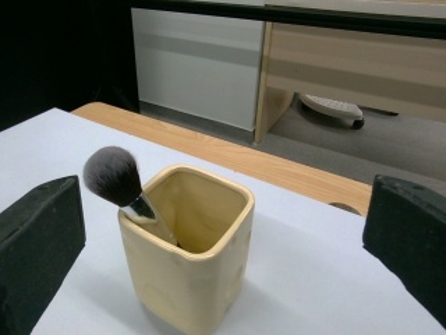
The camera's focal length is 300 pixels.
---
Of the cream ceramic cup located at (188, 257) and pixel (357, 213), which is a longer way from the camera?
Pixel (357, 213) is more distant.

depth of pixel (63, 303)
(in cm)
Around 26 cm.

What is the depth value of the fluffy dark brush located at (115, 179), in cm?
Roughly 18 cm from the viewpoint.

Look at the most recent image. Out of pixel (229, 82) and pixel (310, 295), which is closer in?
Pixel (310, 295) sits closer.

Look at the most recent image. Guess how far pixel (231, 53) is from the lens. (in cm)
Depth: 143 cm.

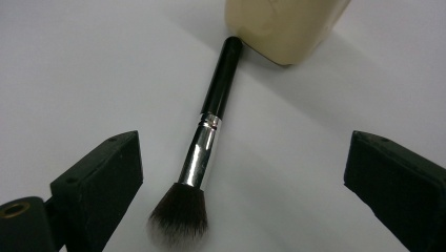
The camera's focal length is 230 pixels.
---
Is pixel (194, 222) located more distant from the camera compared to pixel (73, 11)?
no

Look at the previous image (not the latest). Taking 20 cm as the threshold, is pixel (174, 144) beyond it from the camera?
yes

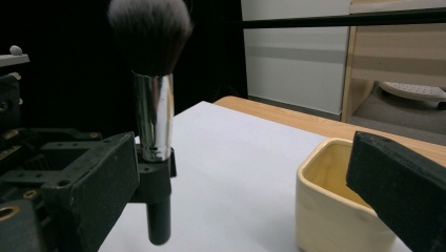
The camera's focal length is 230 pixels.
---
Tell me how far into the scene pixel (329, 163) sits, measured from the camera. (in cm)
Roughly 25 cm.

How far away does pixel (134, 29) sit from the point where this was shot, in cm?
It's 9 cm away.

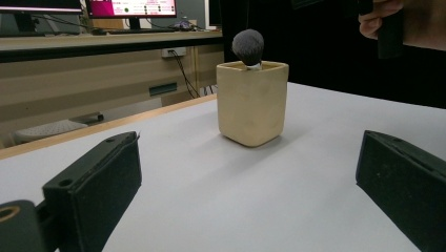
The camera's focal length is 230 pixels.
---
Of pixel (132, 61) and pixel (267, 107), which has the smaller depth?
Pixel (267, 107), it seems.

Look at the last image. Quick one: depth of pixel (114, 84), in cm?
It's 135 cm away.

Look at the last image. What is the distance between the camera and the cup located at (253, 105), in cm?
The depth is 29 cm.

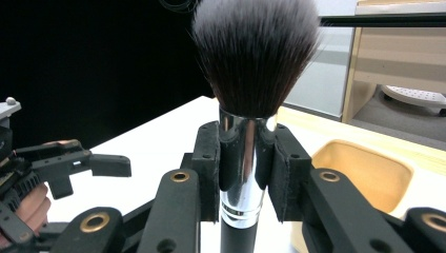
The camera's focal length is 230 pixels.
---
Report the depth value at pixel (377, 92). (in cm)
181 cm from the camera.

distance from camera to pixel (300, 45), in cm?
The depth is 7 cm.

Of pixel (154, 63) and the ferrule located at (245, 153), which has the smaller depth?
It's the ferrule located at (245, 153).

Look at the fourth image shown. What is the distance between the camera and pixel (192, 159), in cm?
About 30 cm from the camera.

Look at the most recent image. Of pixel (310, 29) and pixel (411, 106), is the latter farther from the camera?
yes

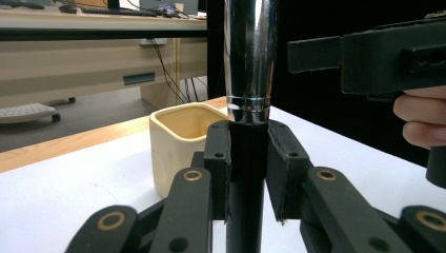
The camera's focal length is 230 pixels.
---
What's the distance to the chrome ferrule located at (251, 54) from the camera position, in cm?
The chrome ferrule located at (251, 54) sits about 8 cm away.

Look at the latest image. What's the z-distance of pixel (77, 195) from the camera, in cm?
Looks like 29 cm.

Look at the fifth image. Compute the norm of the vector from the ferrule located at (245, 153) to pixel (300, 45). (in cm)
Around 4 cm, point to point.

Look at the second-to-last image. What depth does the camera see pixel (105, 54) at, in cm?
117 cm.

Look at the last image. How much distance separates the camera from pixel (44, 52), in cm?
Looks like 109 cm.

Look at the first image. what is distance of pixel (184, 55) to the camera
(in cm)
Its depth is about 154 cm.

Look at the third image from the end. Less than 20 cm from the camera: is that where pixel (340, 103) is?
no

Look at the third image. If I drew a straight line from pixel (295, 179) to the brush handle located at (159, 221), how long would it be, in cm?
I get 25 cm.

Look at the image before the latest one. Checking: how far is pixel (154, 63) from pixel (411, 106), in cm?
About 176 cm.

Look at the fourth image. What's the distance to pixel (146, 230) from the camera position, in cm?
Somewhere near 20 cm.

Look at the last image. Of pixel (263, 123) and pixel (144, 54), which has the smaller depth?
Pixel (263, 123) is in front.

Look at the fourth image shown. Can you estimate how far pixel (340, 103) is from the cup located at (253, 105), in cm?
Roughly 30 cm.

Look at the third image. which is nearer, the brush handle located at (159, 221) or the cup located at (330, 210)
The brush handle, by the look of it.

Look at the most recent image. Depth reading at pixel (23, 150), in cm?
Approximately 38 cm.

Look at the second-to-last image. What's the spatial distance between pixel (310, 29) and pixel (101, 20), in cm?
About 132 cm, straight-line.

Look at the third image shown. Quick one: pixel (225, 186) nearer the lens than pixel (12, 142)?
no

